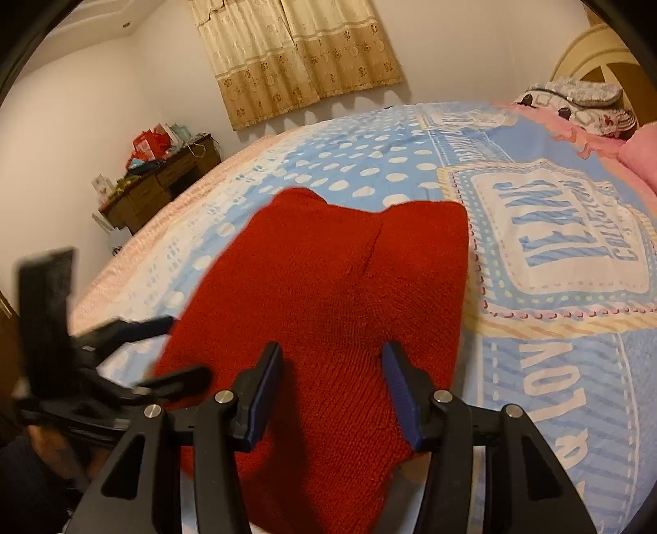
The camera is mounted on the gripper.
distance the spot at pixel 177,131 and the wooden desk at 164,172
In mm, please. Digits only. 743
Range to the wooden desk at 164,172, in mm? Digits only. 1593
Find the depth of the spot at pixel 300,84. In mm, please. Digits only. 1511
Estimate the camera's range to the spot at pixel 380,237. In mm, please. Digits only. 181
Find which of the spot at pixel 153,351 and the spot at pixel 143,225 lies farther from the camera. spot at pixel 143,225
